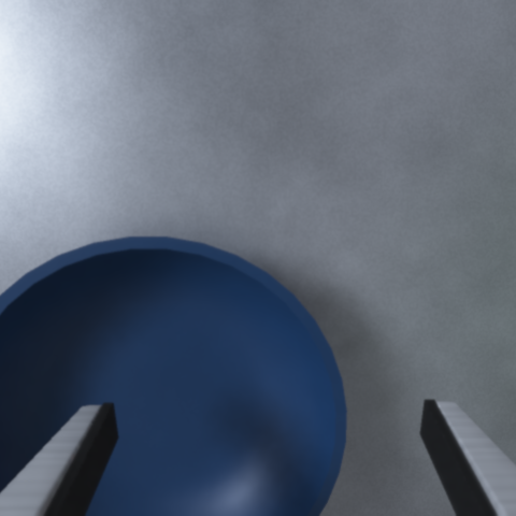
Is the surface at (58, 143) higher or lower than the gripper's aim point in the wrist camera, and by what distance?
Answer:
2.3 inches up
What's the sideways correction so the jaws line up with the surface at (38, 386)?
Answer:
2.6 inches to the left
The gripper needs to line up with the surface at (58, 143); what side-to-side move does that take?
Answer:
2.3 inches to the left
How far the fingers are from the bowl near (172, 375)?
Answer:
approximately 1.7 inches
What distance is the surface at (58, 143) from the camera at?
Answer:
approximately 5.1 inches
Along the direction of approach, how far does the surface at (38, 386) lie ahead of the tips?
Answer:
approximately 0.9 inches
